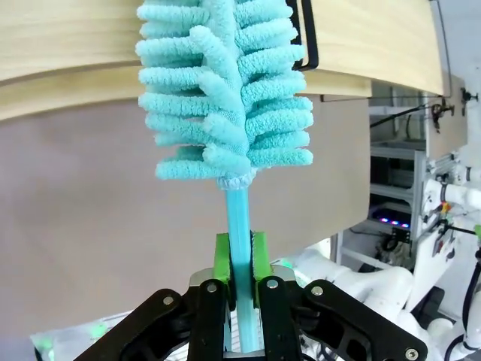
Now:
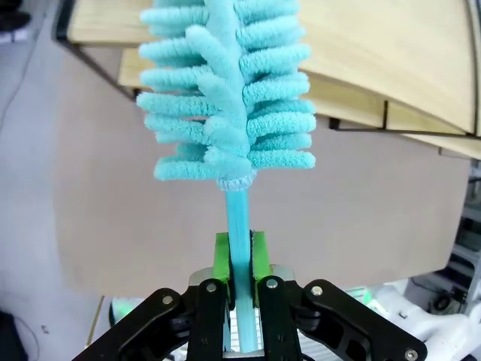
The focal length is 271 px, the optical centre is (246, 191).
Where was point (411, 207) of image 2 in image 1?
[300, 167]
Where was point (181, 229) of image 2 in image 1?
[37, 256]
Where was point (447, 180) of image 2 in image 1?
[342, 127]
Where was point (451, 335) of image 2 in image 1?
[389, 292]
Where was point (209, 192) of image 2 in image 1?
[50, 212]
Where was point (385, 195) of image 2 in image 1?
hidden
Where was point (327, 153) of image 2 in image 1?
hidden
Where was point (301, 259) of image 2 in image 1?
[174, 257]
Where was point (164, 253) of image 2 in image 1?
[33, 284]
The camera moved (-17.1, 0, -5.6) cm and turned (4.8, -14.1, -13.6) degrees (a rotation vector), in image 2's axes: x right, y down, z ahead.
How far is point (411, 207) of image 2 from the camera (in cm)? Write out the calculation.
In image 1: (300, 167)
Lens distortion: too large to triangulate
Estimated depth ≈ 67.2 cm
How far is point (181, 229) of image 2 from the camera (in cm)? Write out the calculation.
In image 1: (37, 256)
Lens distortion: too large to triangulate
Estimated depth ≈ 51.4 cm
